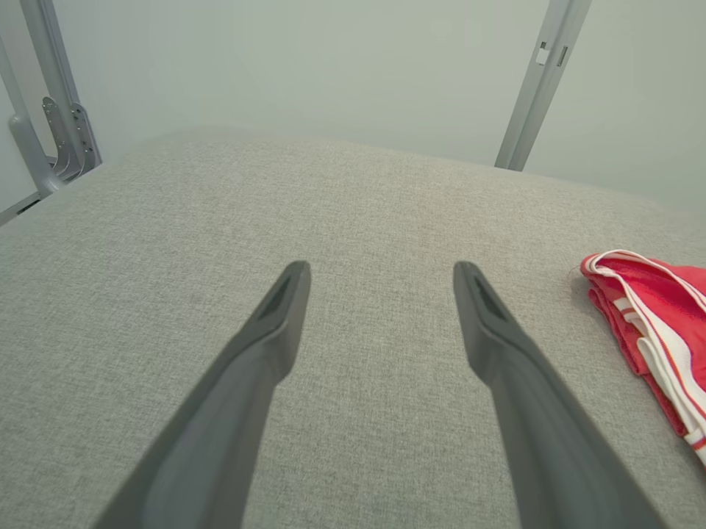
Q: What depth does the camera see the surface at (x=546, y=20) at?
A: 55.6 cm.
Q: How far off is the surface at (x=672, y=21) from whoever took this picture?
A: 52.9 cm.
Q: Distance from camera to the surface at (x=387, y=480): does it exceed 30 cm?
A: No.
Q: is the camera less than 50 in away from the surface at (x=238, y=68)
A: Yes.
